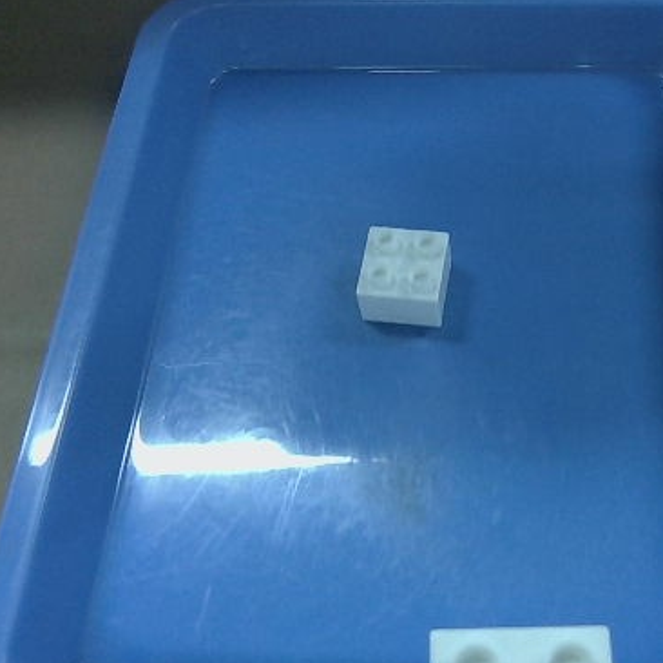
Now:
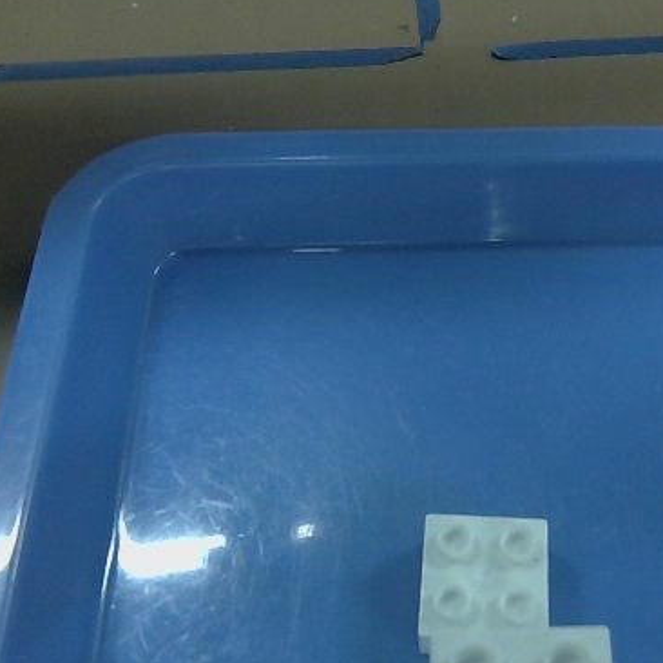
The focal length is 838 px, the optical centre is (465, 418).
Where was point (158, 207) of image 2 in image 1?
[215, 35]
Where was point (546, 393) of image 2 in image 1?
[473, 170]
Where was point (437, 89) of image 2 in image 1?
out of view
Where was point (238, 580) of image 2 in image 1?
[253, 273]
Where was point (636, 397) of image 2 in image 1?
[537, 175]
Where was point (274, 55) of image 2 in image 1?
out of view
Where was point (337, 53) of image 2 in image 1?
out of view
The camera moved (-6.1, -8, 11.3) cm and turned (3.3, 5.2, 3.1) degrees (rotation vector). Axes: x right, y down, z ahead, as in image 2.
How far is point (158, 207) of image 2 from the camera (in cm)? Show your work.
Same point in image 1: (215, 35)
Lens distortion: small
Corrected for the turn = (215, 35) rotated by (-3.3, -5.2, -3.1) degrees = (117, 97)
Shift in y = 97 - 207 = -110 px
Pixels from centre = 97 - 418 = -321 px
Depth = (focal length × move down - pixels from centre × move ahead) / shift = (838 × (-8) - (-321) × 11.3) / (-110) = (-6704 - (-3627.3)) / (-110) = -3076.7 / (-110) = 28.0 cm
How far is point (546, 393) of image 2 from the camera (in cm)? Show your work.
Same point in image 1: (473, 170)
Lens distortion: small
Corrected for the turn = (473, 170) rotated by (-3.3, -5.2, -3.1) degrees = (385, 223)
Shift in y = 223 - 393 = -170 px
Pixels from centre = 223 - 418 = -195 px
Depth = (focal length × move down - pixels from centre × move ahead) / shift = (838 × (-8) - (-195) × 11.3) / (-170) = (-6704 - (-2203.5)) / (-170) = -4500.5 / (-170) = 26.5 cm
